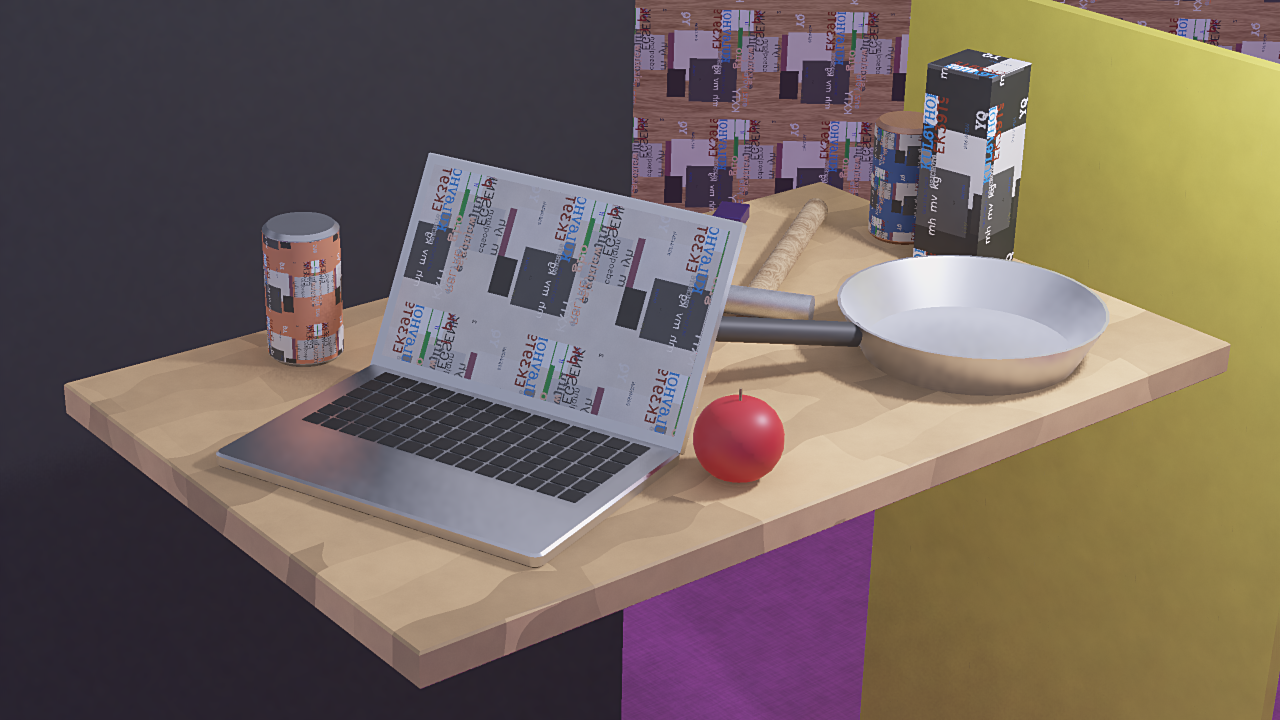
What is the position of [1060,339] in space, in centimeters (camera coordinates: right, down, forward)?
(38.0, -1.9, 197.5)

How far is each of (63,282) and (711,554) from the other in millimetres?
887

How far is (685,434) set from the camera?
1.735m

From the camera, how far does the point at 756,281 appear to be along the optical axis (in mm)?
2031

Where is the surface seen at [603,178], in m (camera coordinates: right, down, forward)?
(-0.044, -0.218, 2.622)

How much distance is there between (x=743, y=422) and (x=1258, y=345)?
2.270 feet

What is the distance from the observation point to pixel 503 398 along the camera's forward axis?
1814mm

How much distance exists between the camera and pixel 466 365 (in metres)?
1.833

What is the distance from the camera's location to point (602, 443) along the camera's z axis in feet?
5.724

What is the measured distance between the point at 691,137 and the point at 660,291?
119.16 inches

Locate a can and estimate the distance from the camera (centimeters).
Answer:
(303, 288), 186.2 centimeters

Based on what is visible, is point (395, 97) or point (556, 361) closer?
point (556, 361)

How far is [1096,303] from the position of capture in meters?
1.956

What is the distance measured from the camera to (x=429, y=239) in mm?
1868

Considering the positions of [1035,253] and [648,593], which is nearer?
[648,593]

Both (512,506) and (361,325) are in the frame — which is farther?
(361,325)

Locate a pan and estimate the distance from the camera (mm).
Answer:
(952, 323), 2004 mm

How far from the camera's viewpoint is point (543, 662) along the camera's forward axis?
2.834 m

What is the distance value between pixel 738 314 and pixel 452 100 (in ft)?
1.886
